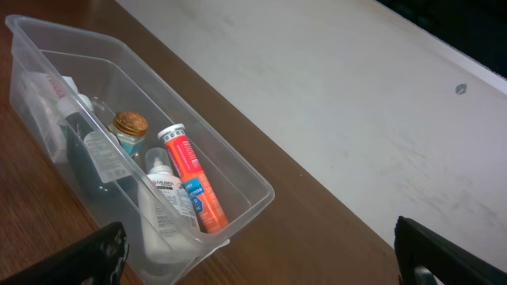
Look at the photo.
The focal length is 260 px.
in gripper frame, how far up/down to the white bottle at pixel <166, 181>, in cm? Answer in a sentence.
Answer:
The TCP, moving up or down in the gripper frame to center on the white bottle at pixel <166, 181>, needs to go 9.4 cm down.
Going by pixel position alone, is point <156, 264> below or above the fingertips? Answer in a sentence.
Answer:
Point <156, 264> appears below the fingertips in the image.
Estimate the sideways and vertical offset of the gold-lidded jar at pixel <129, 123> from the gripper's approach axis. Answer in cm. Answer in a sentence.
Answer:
In the gripper's frame, pointing the fingers straight at the gold-lidded jar at pixel <129, 123> calls for a shift of 15.2 cm left and 4.0 cm down.
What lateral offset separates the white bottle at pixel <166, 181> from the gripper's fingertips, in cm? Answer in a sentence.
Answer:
The left/right gap between the gripper fingers and the white bottle at pixel <166, 181> measures 9.9 cm left.
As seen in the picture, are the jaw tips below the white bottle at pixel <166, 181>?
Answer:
Yes.
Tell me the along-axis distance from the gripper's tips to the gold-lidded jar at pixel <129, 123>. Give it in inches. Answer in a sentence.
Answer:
The axial distance from the jaws to the gold-lidded jar at pixel <129, 123> is 8.8 in.
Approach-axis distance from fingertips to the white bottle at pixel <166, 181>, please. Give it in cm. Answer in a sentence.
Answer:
The axial distance from the jaws to the white bottle at pixel <166, 181> is 17.9 cm.
